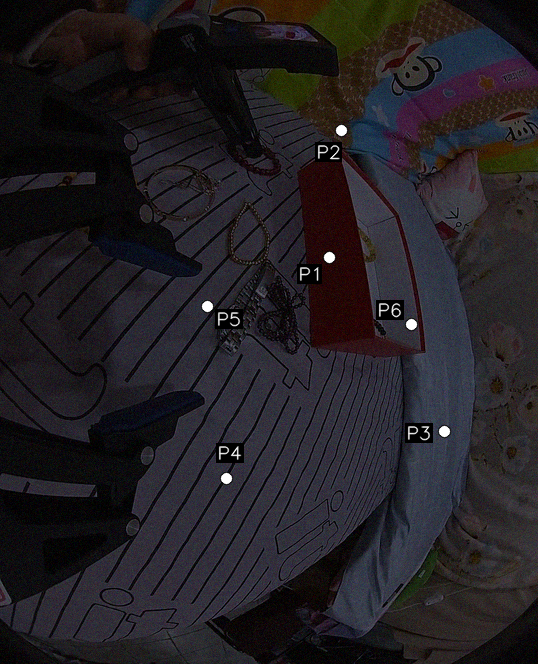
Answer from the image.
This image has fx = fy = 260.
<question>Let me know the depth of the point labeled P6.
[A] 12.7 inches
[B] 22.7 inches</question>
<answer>A</answer>
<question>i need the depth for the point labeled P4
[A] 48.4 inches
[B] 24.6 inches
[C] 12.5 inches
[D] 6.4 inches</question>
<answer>D</answer>
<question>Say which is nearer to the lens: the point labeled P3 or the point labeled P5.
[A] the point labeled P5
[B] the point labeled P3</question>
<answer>A</answer>
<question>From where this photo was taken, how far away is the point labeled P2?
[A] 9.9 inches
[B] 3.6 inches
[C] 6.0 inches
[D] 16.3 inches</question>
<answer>D</answer>
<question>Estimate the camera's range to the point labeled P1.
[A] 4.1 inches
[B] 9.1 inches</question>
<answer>B</answer>
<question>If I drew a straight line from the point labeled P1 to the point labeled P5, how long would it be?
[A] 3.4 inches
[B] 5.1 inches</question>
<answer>B</answer>
